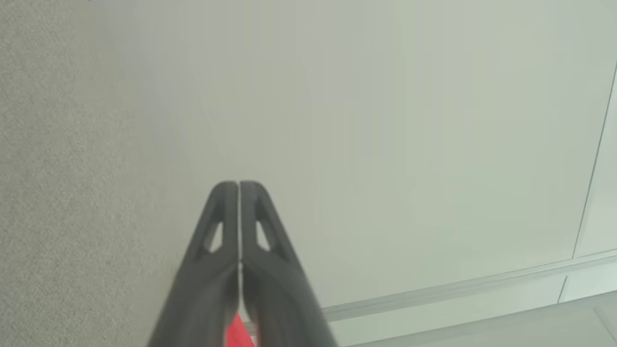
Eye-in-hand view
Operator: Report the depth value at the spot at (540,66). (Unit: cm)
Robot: About 79.4cm from the camera.
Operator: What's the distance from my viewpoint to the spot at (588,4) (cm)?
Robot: Around 74.0cm.
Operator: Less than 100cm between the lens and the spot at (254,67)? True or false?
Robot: true
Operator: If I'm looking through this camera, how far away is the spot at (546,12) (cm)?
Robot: 73.5cm or so.
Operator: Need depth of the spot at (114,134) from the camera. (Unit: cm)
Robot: That's 42.1cm.
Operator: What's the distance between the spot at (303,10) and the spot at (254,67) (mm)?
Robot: Looks like 116mm.
